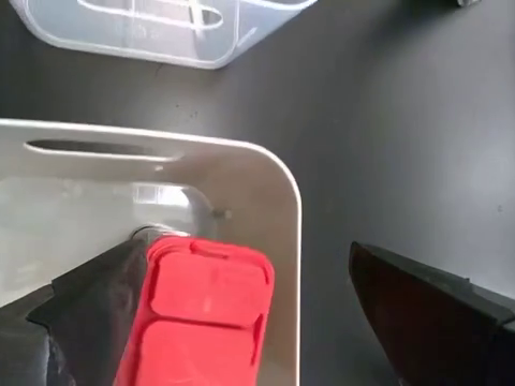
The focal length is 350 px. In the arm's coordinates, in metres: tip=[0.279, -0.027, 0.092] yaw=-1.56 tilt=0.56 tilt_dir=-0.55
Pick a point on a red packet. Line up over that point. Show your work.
Red packet: at (199, 312)
Spot straight below the gripper: (235, 252)
Gap right in the picture ~ -0.014 m
Gap up in the picture ~ -0.020 m
Picture right, in the arm's axes = (cos(yaw), sin(yaw)) = (cos(-1.56), sin(-1.56)) = (0.011, -1.000)
Picture up, in the arm's axes = (-sin(yaw), cos(yaw)) = (1.000, 0.011)
Move = gap right * picture right + gap up * picture up = -0.014 * (0.011, -1.000) + (-0.020) * (1.000, 0.011) = (-0.020, 0.014) m
Target = tip + move = (0.279, -0.027) + (-0.020, 0.014) = (0.259, -0.013) m
Distance to move = sqrt((-0.020)**2 + 0.014**2) = 0.024 m
Lined up before the move (within 0.02 m)? 0.024 >= 0.02, so no
